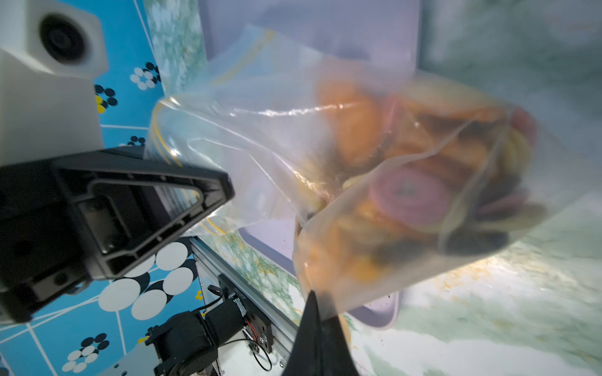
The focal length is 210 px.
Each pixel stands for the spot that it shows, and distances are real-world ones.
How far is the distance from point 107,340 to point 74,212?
0.666 meters

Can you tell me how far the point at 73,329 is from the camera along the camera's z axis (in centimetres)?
47.7

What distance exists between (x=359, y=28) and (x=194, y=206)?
149mm

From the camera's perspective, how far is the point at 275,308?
343mm

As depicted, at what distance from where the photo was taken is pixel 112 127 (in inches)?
18.76

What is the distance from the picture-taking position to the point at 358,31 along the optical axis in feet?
0.469

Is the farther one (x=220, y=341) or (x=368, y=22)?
(x=220, y=341)

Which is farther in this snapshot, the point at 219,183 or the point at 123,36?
the point at 123,36

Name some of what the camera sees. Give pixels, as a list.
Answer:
- cookies (406, 191)

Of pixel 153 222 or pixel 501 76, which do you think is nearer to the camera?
pixel 501 76

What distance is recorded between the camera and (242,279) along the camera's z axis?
0.417m

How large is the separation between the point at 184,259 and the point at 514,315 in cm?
72.4

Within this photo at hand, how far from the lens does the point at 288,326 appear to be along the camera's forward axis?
0.320 m

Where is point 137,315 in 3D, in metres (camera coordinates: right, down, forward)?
(-0.468, 0.327, 0.560)

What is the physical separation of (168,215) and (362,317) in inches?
7.17

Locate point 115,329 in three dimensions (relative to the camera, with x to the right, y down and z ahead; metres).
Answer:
(-0.500, 0.343, 0.530)

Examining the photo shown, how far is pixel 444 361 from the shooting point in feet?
0.510

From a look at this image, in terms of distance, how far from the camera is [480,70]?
109 mm
